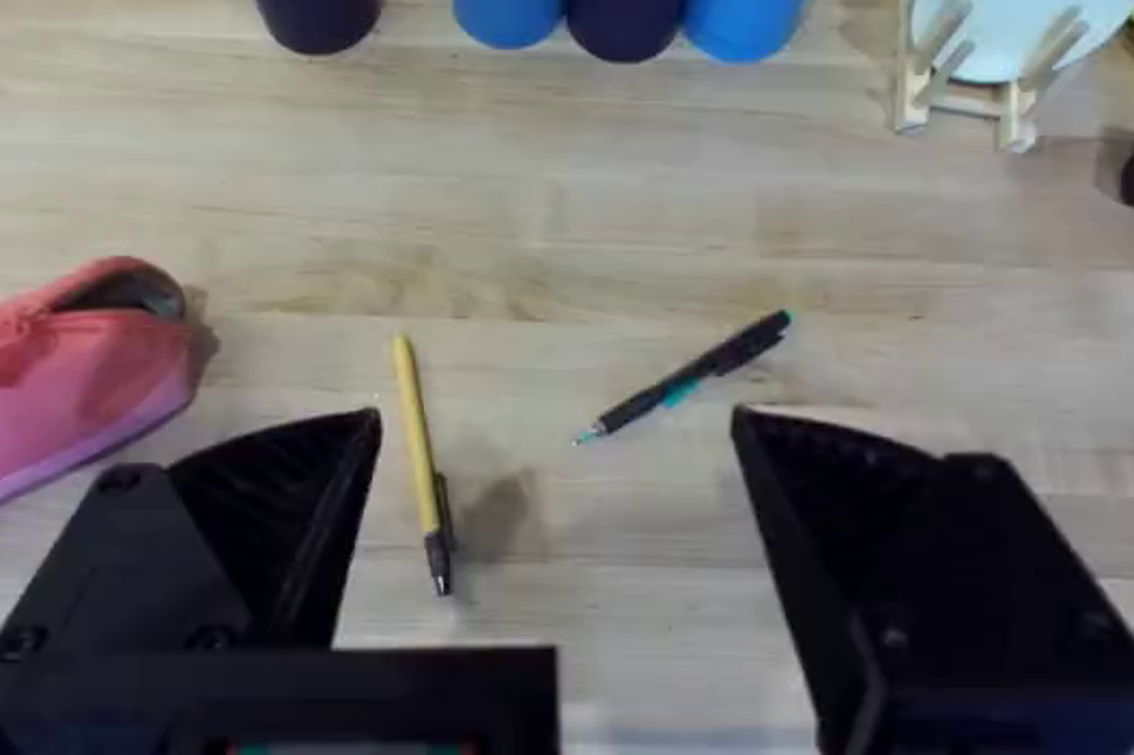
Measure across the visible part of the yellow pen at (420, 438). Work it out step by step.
Physical size ≈ 14.3 cm
Opposite edges: (404, 337), (446, 593)
Apparent size = √((446 - 404)² + (593 - 337)²) = 259 px
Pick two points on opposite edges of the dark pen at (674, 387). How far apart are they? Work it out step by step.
Physical size ≈ 14.2 cm
Opposite edges: (580, 444), (791, 318)
Apparent size = √((791 - 580)² + (444 - 318)²) = 246 px
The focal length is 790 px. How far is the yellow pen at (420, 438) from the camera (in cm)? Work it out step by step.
Distance = focal length × physical size / apparent size = 790 × 14.3 / 259 = 43.6 cm
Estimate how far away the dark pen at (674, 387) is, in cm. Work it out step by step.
Distance = focal length × physical size / apparent size = 790 × 14.2 / 246 = 45.6 cm
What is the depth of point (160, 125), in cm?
48.7
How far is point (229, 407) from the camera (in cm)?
44.3
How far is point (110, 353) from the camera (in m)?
0.374
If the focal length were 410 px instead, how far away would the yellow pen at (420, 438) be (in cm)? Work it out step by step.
Distance = focal length × physical size / apparent size = 410 × 14.3 / 259 = 22.6 cm
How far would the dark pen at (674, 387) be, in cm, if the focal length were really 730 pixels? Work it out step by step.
Distance = focal length × physical size / apparent size = 730 × 14.2 / 246 = 42.1 cm
